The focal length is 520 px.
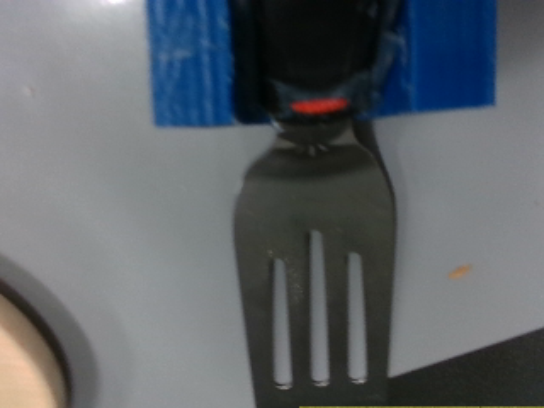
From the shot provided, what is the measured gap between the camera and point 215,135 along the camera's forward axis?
128 millimetres

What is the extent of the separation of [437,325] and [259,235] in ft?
0.204

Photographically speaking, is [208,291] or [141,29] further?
[208,291]

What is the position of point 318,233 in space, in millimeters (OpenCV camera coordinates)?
(10, 8, 138)

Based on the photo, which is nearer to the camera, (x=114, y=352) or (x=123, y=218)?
(x=123, y=218)

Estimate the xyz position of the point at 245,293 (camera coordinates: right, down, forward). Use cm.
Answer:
(-1.0, 2.6, 14.6)

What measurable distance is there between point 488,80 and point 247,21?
36 mm

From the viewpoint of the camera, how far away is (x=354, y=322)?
0.507ft

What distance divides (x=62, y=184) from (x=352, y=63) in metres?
0.086

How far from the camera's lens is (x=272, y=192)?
0.426 feet

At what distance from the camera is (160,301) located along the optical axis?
150 mm

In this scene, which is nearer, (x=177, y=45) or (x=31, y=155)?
(x=177, y=45)

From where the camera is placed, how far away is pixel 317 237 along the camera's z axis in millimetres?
138

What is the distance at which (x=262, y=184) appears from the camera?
0.129m

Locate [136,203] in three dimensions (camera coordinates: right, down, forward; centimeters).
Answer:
(-3.7, 0.0, 13.6)

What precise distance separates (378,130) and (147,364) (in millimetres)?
99

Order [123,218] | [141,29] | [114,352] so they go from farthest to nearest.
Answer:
[114,352], [123,218], [141,29]

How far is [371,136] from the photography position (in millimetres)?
130

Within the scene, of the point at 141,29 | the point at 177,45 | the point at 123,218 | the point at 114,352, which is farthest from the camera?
the point at 114,352

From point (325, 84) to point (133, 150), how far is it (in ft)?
0.206

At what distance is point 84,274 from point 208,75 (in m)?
0.092

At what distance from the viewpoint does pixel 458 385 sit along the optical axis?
16.7cm

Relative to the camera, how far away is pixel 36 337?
0.464 feet
